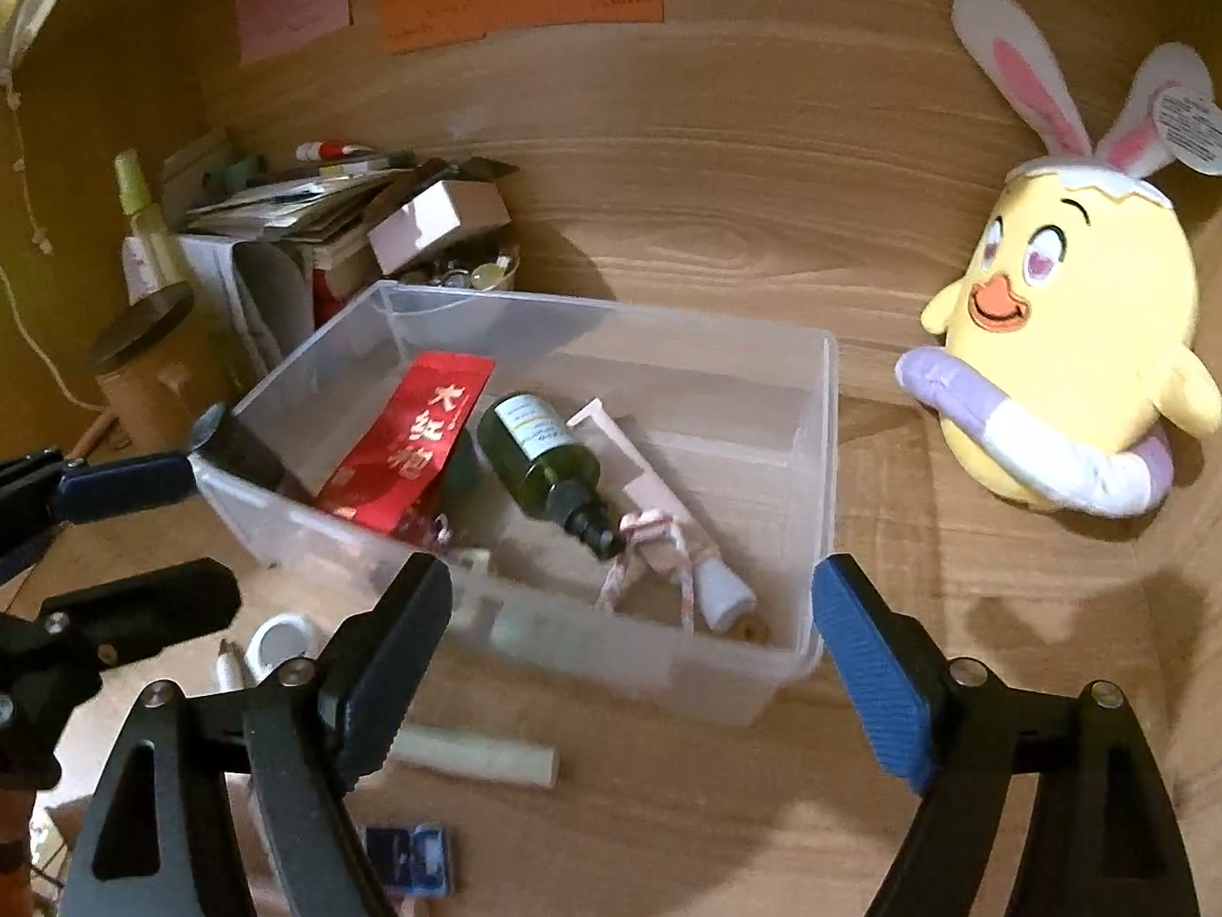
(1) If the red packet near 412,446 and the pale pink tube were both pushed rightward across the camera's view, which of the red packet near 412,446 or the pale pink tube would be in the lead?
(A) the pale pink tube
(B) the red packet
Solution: (A) the pale pink tube
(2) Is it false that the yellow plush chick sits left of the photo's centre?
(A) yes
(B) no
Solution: (A) yes
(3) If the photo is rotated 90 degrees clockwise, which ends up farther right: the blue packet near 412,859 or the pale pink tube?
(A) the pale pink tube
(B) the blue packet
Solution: (A) the pale pink tube
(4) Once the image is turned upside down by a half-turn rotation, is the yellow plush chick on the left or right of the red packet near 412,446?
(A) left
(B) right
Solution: (A) left
